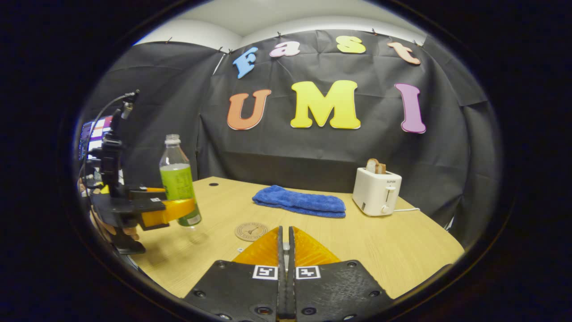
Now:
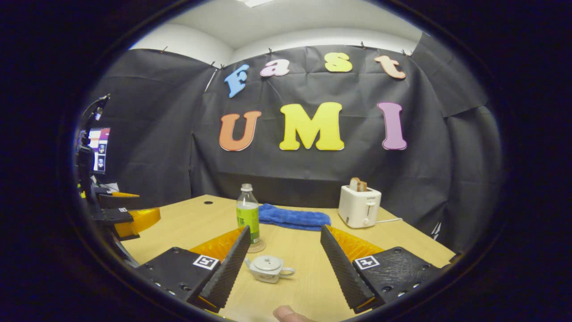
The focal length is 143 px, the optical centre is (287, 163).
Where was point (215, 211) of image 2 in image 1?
[220, 193]
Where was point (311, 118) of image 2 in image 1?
[324, 95]
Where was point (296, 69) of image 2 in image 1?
[307, 50]
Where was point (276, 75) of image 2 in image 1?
[286, 55]
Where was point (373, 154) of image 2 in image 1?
[392, 135]
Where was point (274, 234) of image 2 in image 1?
[281, 219]
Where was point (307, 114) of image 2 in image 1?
[320, 91]
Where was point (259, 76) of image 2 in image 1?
[268, 57]
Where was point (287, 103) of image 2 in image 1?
[299, 81]
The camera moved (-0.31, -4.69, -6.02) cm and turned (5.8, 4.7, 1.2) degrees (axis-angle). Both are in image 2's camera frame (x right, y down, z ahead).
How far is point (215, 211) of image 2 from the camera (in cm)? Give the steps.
In image 1: (220, 193)
Lens distortion: too large to triangulate
Estimated depth ≈ 62.4 cm
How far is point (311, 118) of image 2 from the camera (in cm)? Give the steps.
In image 1: (324, 95)
Lens distortion: too large to triangulate
Estimated depth ≈ 75.9 cm
